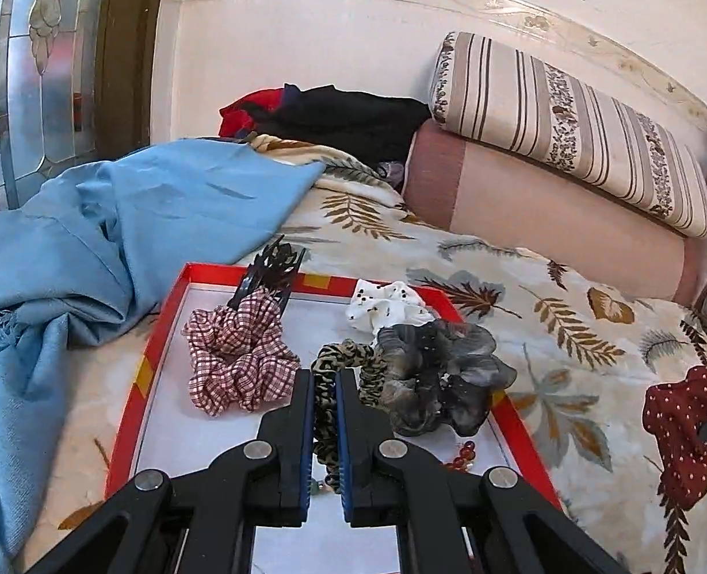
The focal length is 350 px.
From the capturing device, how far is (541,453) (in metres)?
0.242

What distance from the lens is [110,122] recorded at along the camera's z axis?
31.17 inches

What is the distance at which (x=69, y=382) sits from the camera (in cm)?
19.1

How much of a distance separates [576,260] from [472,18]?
660mm

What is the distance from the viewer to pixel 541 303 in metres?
0.461

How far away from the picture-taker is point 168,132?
102.5 cm

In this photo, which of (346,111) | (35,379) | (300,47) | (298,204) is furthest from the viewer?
(300,47)

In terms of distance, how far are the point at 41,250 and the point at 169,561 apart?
1.010ft

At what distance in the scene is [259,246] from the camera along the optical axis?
0.422m

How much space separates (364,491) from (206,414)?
0.175 meters

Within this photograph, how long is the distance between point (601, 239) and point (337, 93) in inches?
27.33

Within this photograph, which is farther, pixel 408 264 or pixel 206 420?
pixel 408 264

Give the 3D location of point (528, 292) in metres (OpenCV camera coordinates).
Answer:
(0.261, 0.008, 0.480)

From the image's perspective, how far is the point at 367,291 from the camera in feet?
1.033

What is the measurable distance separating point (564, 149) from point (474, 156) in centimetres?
18.5

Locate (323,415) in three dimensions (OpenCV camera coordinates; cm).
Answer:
(-1.0, 4.3, 11.3)

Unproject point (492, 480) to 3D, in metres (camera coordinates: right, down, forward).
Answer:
(0.032, 0.043, 0.067)

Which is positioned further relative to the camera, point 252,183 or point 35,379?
point 252,183

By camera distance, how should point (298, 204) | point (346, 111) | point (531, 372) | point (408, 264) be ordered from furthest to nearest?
point (346, 111)
point (298, 204)
point (408, 264)
point (531, 372)

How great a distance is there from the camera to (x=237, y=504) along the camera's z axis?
2.32 inches

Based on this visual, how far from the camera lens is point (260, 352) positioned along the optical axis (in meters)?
0.226

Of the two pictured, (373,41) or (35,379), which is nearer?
(35,379)

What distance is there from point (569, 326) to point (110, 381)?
0.528 m
